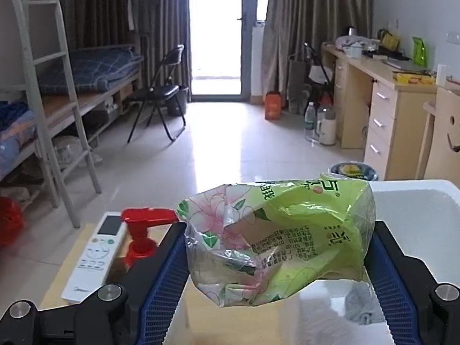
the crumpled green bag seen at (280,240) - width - 39 mm.
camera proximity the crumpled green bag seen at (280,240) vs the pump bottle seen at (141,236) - The crumpled green bag.
